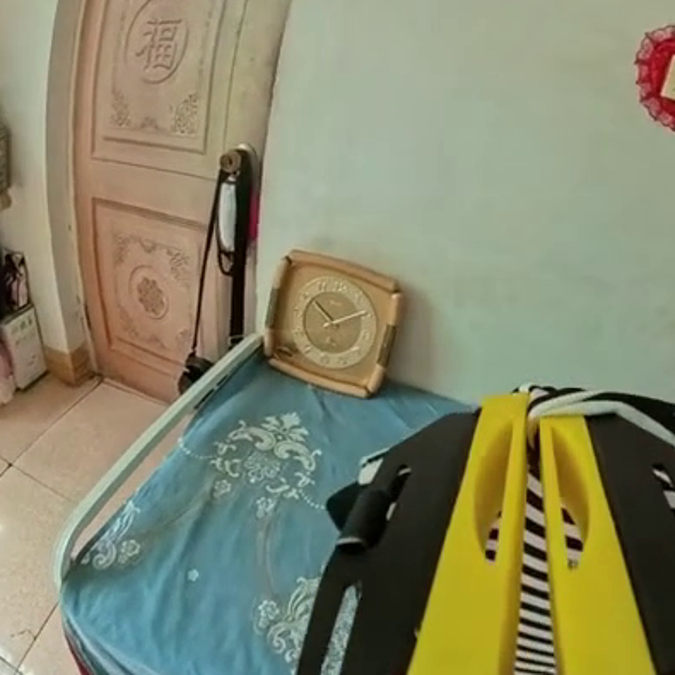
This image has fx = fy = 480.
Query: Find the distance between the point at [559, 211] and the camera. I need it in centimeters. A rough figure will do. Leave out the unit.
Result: 94
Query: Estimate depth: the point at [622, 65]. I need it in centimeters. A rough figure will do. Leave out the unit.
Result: 75
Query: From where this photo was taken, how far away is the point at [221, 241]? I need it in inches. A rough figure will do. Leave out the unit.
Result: 52
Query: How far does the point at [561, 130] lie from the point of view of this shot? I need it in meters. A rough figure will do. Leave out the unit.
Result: 0.87
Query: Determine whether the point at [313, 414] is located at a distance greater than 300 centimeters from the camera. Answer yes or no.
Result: no
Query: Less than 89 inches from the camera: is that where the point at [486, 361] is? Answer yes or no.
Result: yes
